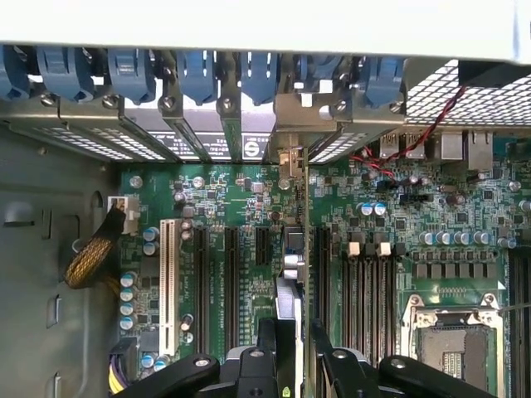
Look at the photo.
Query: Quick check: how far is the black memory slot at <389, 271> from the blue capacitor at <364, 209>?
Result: 4.7 cm
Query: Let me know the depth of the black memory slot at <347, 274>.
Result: 22.6 cm
